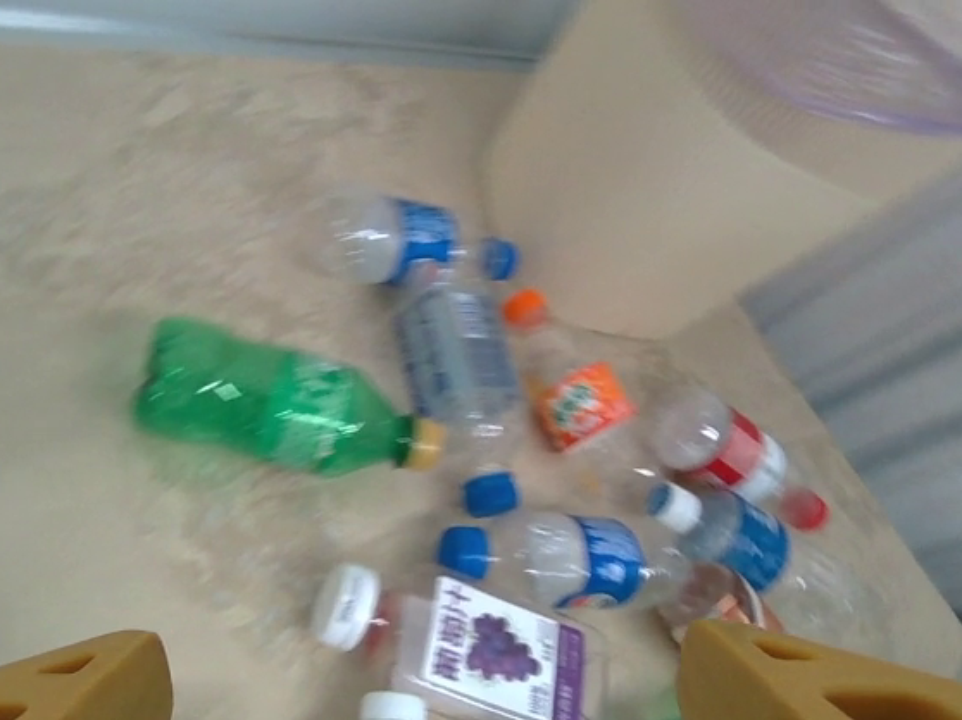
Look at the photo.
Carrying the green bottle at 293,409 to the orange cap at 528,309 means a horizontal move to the right in the frame.
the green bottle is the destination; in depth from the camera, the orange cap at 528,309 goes closer
